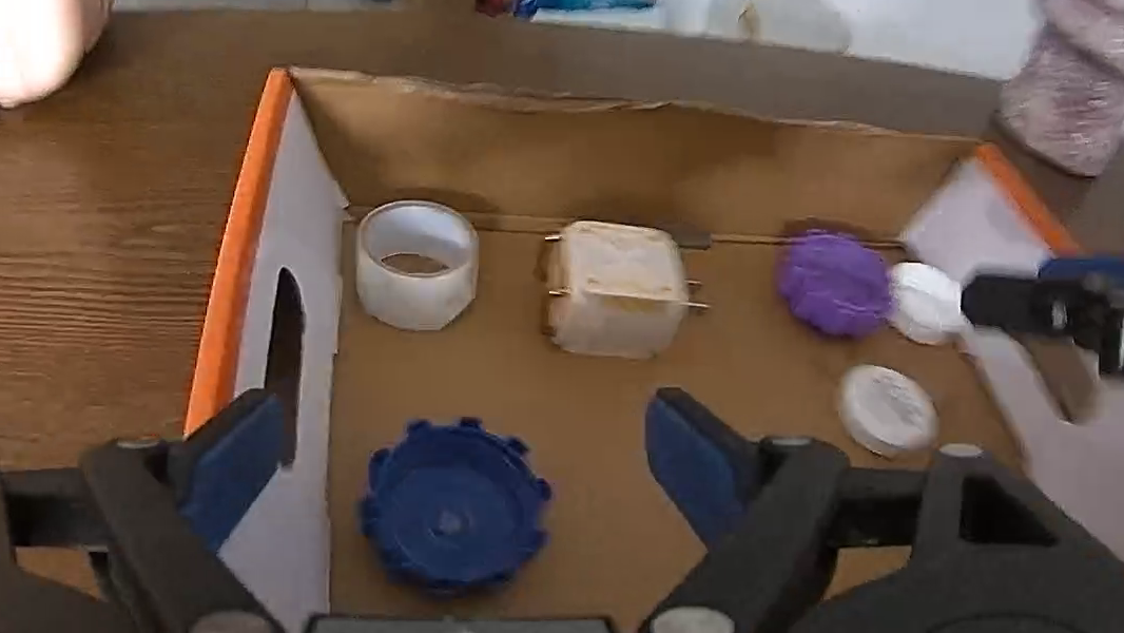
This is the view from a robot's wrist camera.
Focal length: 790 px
**Question:** If something is placed just right of the blue lid at pixel (x=454, y=502) in the picture, is it on the side of the blue lid at pixel (x=454, y=502) that faces the white lid at pixel (x=888, y=411)?
**Answer:** yes

**Question:** The arm must reach the blue lid at pixel (x=454, y=502), starting from the white lid at pixel (x=888, y=411); which direction across the image is that, left or right?
**Answer:** left

